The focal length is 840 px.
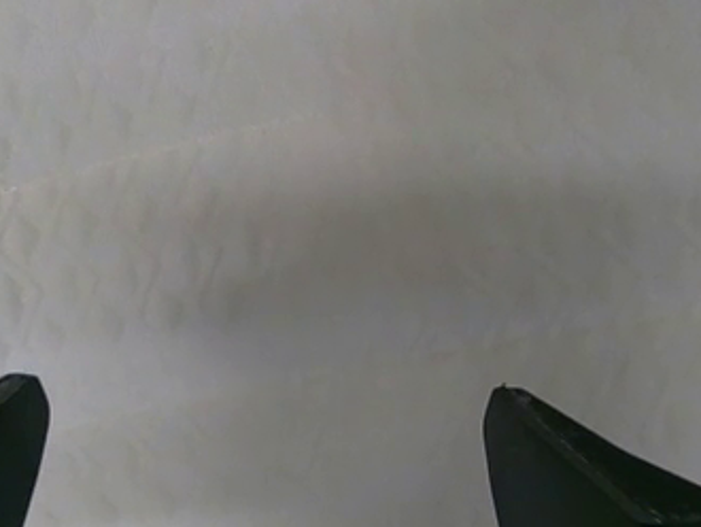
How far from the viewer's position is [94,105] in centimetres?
19.8

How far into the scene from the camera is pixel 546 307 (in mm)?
196

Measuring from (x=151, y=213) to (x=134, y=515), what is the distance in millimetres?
78

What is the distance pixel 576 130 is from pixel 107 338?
0.121 meters

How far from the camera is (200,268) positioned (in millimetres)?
201

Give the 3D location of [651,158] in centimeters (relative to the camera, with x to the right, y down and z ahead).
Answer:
(6.5, -2.3, 18.7)

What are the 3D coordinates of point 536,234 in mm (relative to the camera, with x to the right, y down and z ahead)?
(42, -6, 193)

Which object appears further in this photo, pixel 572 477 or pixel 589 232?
pixel 589 232

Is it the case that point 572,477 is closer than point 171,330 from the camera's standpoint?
Yes

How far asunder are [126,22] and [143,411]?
9.5cm

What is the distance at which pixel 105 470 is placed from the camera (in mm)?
209

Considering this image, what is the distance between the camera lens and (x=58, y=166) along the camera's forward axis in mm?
200

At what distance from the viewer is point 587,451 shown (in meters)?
0.107

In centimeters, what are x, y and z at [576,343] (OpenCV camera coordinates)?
(5.2, 1.9, 19.7)

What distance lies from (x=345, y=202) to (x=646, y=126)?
0.068m

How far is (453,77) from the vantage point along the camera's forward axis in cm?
18.9

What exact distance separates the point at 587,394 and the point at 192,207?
0.103m

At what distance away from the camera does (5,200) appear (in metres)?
0.201

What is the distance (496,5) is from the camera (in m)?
0.186

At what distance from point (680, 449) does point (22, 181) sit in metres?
0.170
